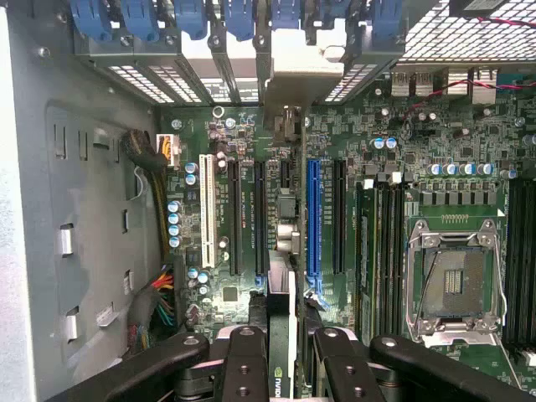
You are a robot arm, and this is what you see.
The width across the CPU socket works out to 8.1 centimeters.
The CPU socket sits 28.0 centimeters from the camera.
